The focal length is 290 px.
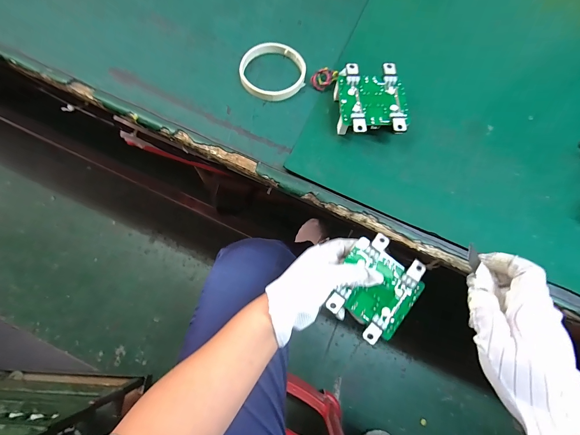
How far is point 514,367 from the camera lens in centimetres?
21.6

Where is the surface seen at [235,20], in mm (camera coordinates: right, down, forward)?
(-81, -293, 426)

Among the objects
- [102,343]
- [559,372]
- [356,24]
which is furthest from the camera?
[102,343]

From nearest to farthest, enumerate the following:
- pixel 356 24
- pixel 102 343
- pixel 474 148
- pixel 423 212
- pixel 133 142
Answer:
pixel 423 212, pixel 474 148, pixel 356 24, pixel 133 142, pixel 102 343

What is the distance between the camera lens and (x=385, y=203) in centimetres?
34.2

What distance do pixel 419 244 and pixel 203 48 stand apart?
15.60 inches

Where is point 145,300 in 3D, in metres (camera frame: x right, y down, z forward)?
(-0.485, 0.278, 0.958)

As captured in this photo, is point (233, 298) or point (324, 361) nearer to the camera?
point (233, 298)

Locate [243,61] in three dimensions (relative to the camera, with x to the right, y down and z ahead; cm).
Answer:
(-6.3, -21.1, 38.6)

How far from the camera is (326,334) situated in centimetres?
95.4

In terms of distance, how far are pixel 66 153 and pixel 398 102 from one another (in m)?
1.25

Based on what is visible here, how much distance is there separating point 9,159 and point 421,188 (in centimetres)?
155.4

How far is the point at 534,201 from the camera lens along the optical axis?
359 mm

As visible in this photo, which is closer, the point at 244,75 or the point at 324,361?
the point at 244,75

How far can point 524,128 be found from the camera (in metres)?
0.39

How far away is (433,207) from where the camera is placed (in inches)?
13.69

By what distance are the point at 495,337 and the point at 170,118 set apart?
0.41 m

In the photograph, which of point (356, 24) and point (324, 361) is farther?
point (324, 361)

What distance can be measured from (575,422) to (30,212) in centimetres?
138.2

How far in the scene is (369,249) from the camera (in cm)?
31.4

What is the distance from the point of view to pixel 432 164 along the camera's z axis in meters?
0.37

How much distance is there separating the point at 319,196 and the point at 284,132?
0.10m

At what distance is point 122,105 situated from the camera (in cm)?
36.7
